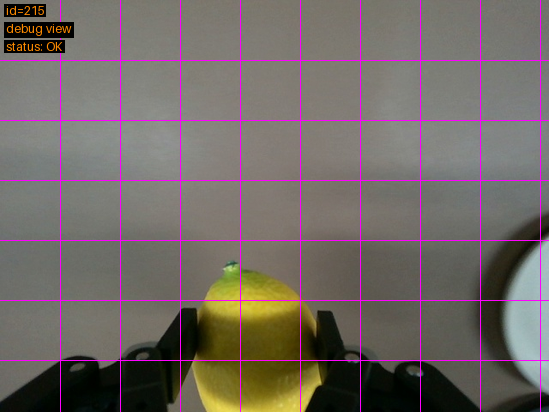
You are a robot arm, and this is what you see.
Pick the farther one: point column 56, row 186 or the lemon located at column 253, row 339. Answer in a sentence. Of point column 56, row 186 and the lemon located at column 253, row 339, the more remote from the camera is point column 56, row 186.
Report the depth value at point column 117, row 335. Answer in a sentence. Measured from the camera, point column 117, row 335 is 34.0 cm away.
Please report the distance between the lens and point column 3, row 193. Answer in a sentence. The distance between the lens and point column 3, row 193 is 32.0 cm.
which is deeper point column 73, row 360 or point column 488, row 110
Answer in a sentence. As for point column 73, row 360 and point column 488, row 110, the farther away is point column 488, row 110.
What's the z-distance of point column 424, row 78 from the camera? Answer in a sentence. Point column 424, row 78 is at a depth of 31.1 cm.
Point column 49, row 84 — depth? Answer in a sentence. Measured from the camera, point column 49, row 84 is 30.8 cm away.
